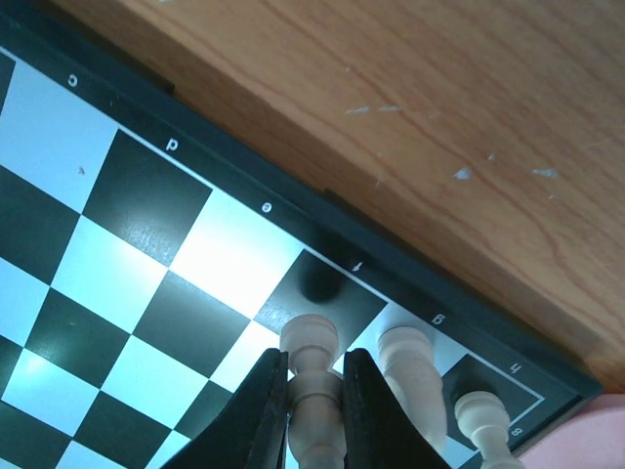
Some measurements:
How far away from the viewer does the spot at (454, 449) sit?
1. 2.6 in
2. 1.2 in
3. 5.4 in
3. 5.4 in
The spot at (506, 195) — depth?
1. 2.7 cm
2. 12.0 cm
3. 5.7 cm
2. 12.0 cm
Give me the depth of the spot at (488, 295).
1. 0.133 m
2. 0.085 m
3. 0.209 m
1. 0.133 m
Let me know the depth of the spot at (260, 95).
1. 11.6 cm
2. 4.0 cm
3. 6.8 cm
1. 11.6 cm
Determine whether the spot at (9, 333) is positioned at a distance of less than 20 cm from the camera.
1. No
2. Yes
2. Yes
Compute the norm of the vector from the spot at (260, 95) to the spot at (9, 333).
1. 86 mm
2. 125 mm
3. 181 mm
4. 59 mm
2. 125 mm
